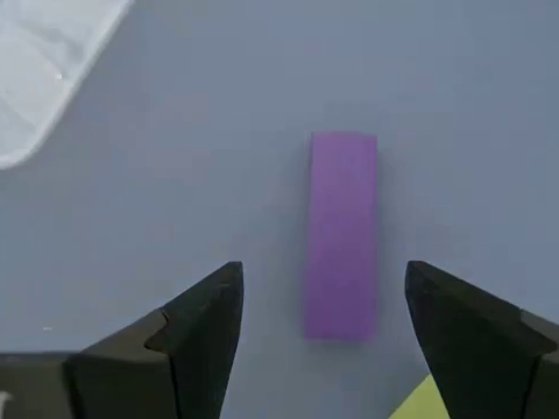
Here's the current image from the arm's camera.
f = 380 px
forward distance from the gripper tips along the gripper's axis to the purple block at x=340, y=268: 0.022m.
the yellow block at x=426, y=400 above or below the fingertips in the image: Below.
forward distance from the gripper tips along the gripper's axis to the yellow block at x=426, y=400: 0.009m.
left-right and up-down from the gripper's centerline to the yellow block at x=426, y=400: 0.041m right, 0.058m down.
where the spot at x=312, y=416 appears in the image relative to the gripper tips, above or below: Below.
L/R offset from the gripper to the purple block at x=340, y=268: 0.008m right.
